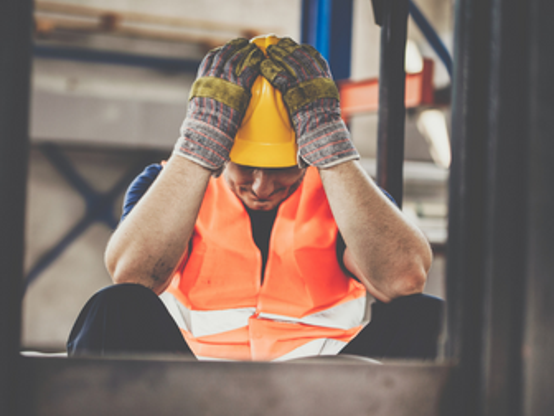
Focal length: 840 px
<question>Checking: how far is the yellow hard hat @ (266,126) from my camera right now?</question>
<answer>154.5 centimetres</answer>
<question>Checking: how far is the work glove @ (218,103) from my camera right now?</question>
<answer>141.1 centimetres</answer>
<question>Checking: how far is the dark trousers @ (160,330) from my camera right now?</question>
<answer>156.8 centimetres</answer>
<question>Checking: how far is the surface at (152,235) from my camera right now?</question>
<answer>163.8 centimetres</answer>
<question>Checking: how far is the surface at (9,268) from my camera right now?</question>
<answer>106.8 centimetres</answer>
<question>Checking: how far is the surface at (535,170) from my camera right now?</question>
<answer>108.7 centimetres</answer>
